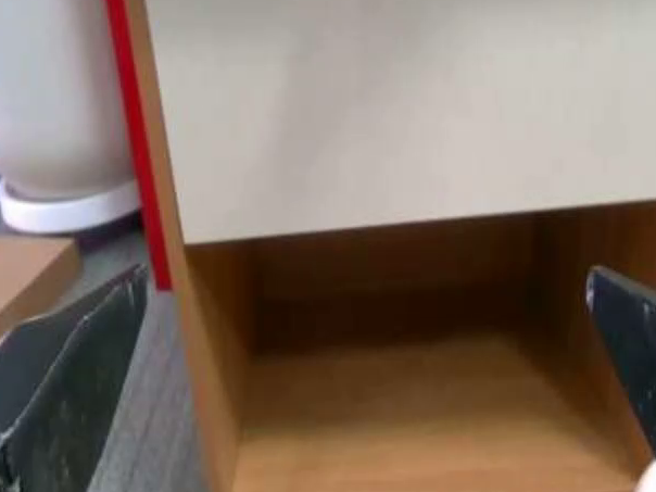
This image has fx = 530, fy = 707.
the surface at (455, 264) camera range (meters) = 0.720
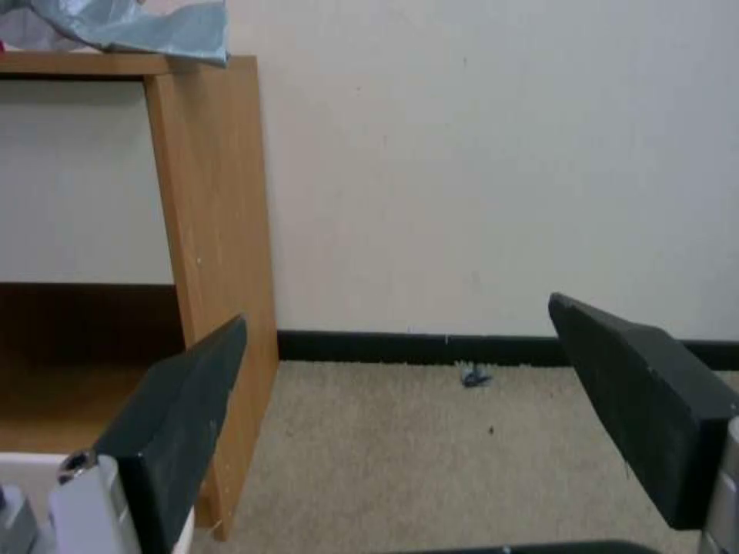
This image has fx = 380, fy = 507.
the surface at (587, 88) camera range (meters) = 0.649
